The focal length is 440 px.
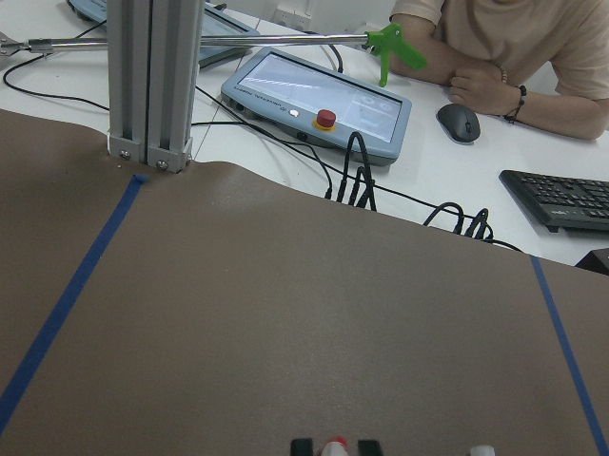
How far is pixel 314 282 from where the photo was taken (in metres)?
0.365

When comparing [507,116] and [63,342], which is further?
[507,116]

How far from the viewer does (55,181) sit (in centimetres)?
36.4

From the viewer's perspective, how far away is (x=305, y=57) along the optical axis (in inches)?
35.76

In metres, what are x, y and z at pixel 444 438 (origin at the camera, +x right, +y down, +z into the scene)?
(0.095, 0.142, 0.299)

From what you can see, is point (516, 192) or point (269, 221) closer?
point (269, 221)

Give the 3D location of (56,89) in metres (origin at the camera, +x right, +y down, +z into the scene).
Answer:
(-0.353, -0.200, 0.628)

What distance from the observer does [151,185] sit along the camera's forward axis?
0.387 metres

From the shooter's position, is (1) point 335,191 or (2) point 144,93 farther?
(1) point 335,191

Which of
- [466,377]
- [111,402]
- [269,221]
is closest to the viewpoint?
[111,402]

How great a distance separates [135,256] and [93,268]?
0.099ft

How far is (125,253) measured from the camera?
334 mm

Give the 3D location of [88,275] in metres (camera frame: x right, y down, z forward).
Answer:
(-0.153, 0.032, 0.312)

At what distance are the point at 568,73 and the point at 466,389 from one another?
0.954m

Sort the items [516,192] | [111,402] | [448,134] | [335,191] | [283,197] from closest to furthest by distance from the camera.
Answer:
[111,402], [283,197], [335,191], [516,192], [448,134]

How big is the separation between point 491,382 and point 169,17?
0.362 metres

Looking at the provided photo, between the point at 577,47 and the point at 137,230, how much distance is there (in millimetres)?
1037

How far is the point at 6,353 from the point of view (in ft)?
0.856

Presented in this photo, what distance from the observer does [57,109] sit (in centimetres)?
59.8

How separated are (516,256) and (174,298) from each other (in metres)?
0.350

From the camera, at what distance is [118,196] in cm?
37.1

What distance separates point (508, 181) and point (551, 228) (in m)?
0.107

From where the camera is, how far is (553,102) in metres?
0.958
